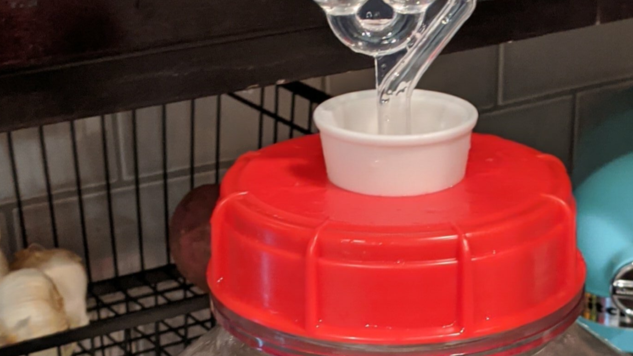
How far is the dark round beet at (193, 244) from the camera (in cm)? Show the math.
Opposite edges: (213, 183), (199, 290)
Real size ≈ 7.5 cm
Size in pixels = sqrt((213 - 199)^2 + (290 - 183)^2) = 108 px
Focal length ≈ 1350 px
Depth = focal length * real size / size in pixels = 1350 * 7.5 / 108 = 93.8 cm
